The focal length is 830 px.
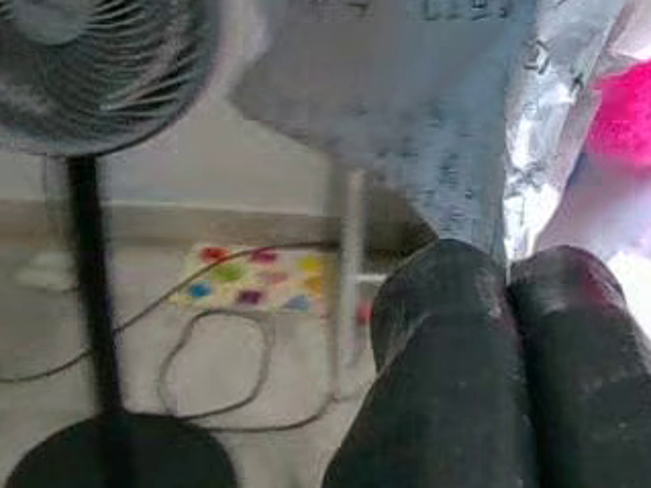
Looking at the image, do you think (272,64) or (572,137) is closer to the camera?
(572,137)

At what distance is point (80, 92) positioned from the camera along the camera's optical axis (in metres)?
0.746

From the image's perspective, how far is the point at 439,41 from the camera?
0.128 meters

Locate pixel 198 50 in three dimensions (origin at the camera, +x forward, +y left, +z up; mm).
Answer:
(746, 108, 168)

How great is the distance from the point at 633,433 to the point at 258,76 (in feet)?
0.311

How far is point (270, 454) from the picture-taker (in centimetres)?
116.7

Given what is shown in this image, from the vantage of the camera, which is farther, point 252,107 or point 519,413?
point 252,107

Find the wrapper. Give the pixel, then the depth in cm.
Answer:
(547, 101), 10.9 cm

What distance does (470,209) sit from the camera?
12.8cm

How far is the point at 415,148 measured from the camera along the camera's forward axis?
13.7 centimetres

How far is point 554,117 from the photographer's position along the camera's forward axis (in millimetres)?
108

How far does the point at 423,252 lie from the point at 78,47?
684mm

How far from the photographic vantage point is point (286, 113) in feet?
0.468

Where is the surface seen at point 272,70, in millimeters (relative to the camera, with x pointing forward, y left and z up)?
(137, 8, 28)

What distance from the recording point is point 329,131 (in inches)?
5.65

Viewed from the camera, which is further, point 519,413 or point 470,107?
point 470,107
